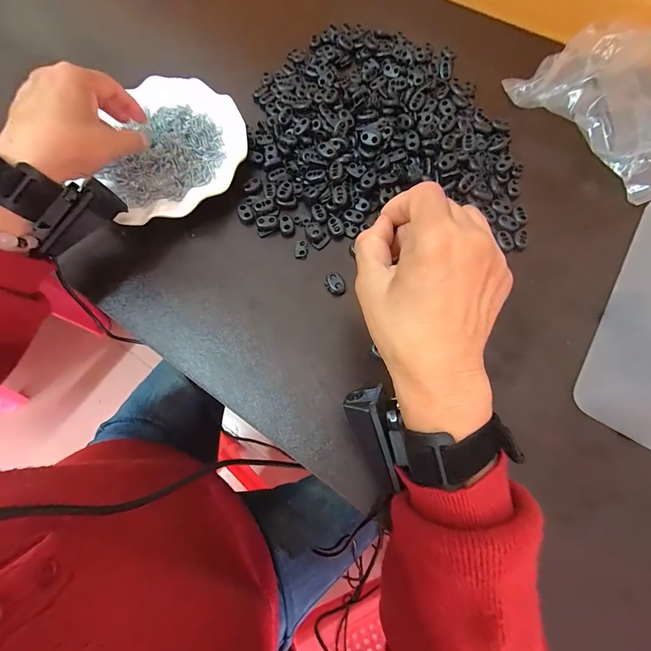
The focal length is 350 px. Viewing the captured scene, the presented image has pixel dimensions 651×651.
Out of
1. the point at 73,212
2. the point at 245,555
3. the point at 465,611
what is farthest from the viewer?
the point at 245,555

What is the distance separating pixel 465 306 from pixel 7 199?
305 mm

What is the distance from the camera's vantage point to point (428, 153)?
1.143 ft

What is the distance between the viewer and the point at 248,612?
28.0 centimetres

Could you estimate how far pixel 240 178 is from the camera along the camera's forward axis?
349 millimetres

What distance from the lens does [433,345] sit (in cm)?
18.1

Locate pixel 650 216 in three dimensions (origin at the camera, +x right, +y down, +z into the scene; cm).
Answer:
(31.2, -10.4, 33.4)

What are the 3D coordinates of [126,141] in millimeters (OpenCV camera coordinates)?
(-176, -163, 309)

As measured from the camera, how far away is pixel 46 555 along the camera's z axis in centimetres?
17.8

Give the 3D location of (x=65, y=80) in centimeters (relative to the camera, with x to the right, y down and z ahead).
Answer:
(-19.9, -18.8, 26.7)

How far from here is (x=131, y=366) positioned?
1.090m

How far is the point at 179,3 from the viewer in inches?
22.66

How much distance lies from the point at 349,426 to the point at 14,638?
20.8 centimetres

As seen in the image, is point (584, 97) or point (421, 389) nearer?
point (421, 389)

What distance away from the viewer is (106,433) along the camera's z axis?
483 millimetres

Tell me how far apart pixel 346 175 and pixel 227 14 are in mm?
536

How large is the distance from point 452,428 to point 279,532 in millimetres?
345

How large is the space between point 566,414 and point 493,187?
0.223 metres

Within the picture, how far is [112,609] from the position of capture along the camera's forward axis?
191 millimetres

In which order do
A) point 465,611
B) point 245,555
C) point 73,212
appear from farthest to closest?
1. point 245,555
2. point 73,212
3. point 465,611

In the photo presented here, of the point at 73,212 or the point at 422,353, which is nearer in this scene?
the point at 422,353

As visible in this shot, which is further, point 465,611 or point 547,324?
point 547,324

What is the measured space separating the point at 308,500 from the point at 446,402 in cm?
35.4
